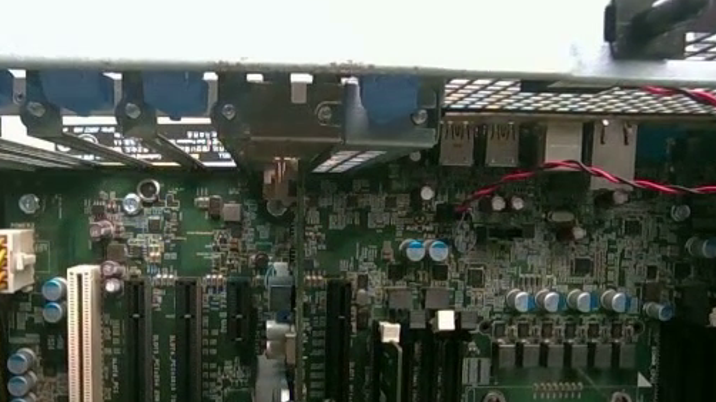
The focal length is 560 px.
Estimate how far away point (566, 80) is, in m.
0.08
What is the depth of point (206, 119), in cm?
12.0
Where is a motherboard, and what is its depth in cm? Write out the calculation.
Pixel: (459, 325)
Opposite edges: (11, 312), (659, 331)
Apparent size = √((659 − 11)² + (331 − 312)²) = 648 px
Real size ≈ 27.3 cm
Distance = focal length × real size ÷ apparent size = 560 × 27.3 ÷ 648 = 23.6 cm
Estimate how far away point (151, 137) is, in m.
0.13
